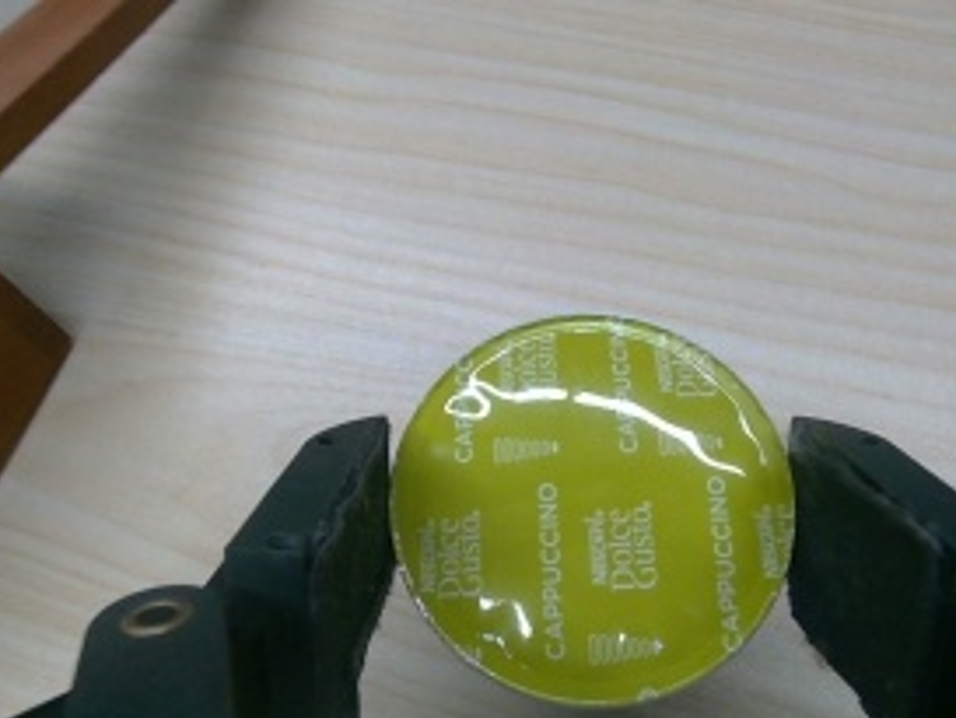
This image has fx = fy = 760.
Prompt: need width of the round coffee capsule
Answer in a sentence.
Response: My estimate is 4.6 centimetres.

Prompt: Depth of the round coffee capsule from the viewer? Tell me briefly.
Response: Around 8.6 centimetres.

